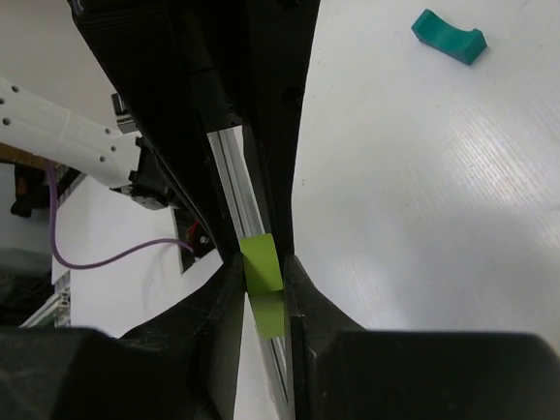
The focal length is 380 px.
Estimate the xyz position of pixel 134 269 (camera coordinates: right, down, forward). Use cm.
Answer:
(-26.9, 11.0, 69.8)

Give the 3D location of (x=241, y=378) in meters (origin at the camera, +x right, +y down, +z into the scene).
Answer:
(-0.048, 0.210, 0.468)

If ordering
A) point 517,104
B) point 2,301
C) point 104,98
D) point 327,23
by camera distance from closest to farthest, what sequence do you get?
point 517,104 < point 327,23 < point 104,98 < point 2,301

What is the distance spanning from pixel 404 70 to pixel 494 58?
94 millimetres

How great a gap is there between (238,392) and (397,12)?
19.90 inches

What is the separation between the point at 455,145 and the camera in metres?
0.376

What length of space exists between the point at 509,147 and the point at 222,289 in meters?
0.338

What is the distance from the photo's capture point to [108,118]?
79.7 cm

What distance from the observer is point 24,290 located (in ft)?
8.510

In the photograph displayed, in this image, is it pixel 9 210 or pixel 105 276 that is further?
pixel 9 210

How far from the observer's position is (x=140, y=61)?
10.4 centimetres

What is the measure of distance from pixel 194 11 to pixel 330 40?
45.5 cm

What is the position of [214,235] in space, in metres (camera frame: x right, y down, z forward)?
(-0.025, 0.010, 0.146)

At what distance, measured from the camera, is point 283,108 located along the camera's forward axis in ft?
0.420

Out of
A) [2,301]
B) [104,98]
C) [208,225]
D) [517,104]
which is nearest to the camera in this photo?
[208,225]

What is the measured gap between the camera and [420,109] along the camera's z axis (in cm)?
41.0

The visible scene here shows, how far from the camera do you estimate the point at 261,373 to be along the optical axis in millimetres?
452

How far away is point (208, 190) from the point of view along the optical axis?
0.137m

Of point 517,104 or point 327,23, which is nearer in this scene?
point 517,104

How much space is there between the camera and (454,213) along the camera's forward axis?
0.360 m

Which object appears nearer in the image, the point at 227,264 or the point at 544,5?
the point at 227,264

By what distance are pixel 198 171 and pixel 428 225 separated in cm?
29.9

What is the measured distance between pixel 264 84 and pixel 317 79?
16.78 inches
